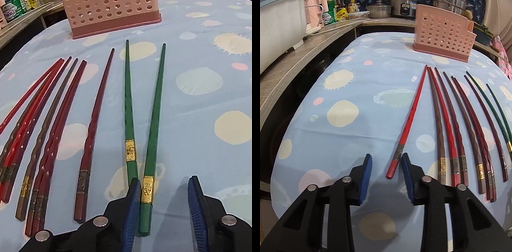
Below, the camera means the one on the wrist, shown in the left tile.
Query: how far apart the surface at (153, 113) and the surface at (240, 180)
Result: 9.3 cm
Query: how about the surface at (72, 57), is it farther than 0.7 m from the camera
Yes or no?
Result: no
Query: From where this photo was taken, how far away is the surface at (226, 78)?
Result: 18.2 cm
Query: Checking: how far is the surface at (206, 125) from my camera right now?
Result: 15.1 cm
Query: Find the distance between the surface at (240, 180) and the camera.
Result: 11.2 cm
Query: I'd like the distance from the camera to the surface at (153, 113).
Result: 17.2 cm
